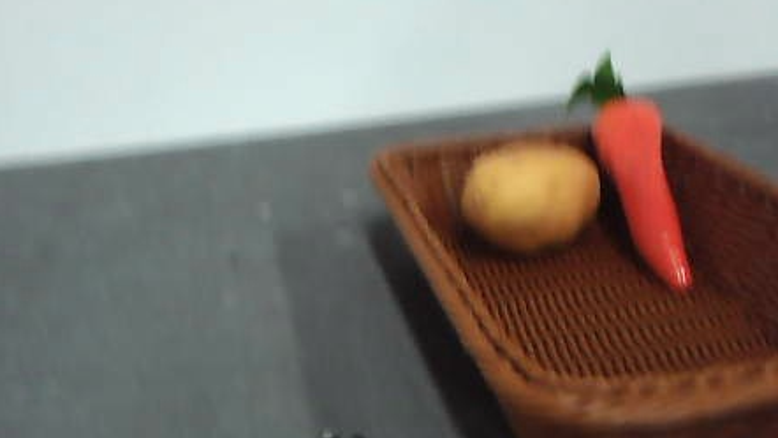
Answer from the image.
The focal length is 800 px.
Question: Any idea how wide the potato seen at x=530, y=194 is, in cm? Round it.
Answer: 8 cm

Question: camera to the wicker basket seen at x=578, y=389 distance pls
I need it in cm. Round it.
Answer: 26 cm

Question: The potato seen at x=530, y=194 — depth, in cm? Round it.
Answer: 43 cm

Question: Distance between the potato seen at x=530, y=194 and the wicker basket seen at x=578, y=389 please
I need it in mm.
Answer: 191 mm

